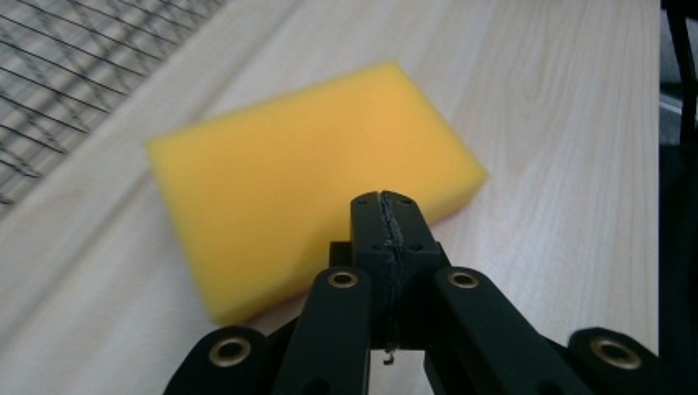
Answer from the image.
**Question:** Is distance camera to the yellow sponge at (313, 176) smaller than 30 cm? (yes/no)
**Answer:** yes

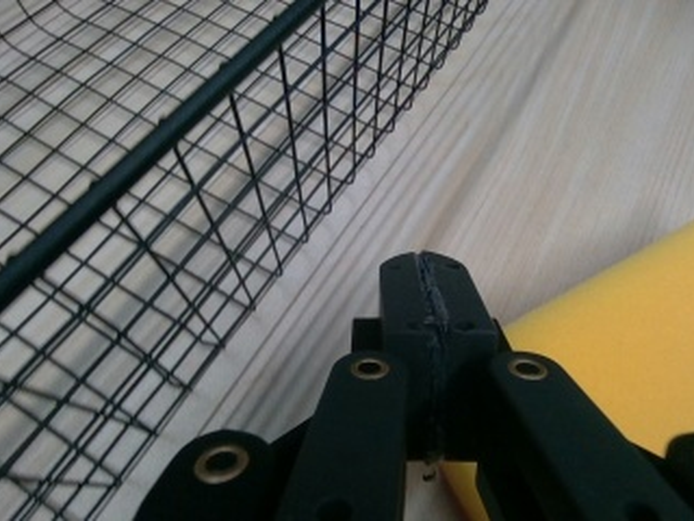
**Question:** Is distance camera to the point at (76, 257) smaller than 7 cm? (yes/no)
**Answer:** no

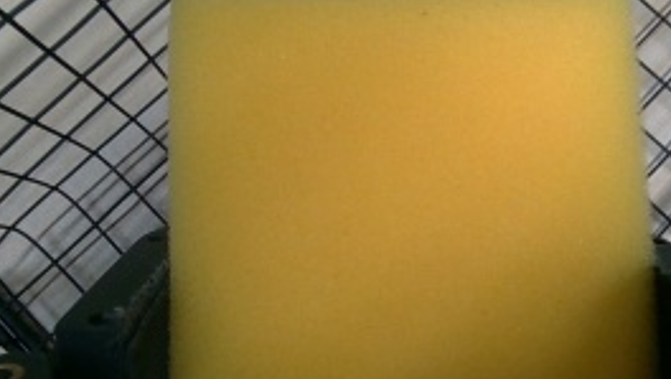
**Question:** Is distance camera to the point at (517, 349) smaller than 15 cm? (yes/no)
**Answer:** yes

